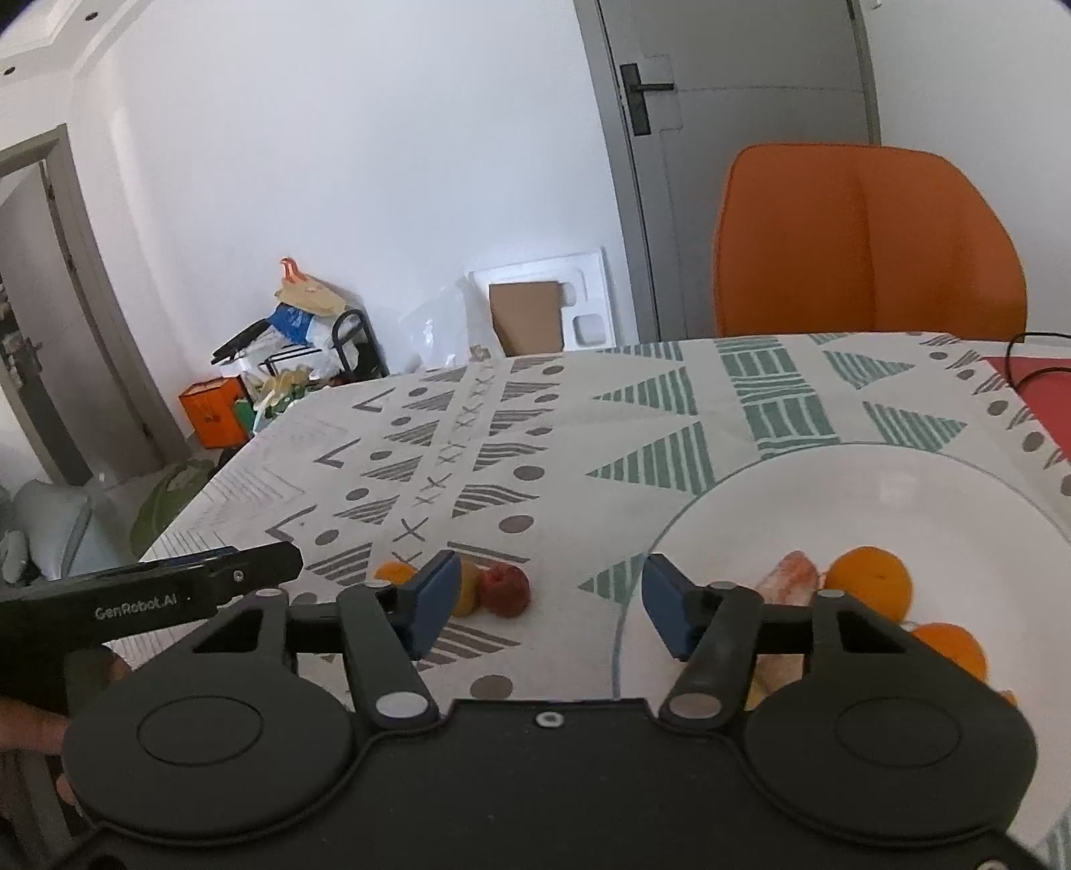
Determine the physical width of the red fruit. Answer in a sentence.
The span of the red fruit from edge to edge is 2.4 centimetres.

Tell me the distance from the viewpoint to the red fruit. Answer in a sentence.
In this image, the depth of the red fruit is roughly 21.7 centimetres.

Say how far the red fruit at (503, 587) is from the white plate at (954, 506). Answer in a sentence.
The vector from the red fruit at (503, 587) to the white plate at (954, 506) has a length of 21.4 centimetres.

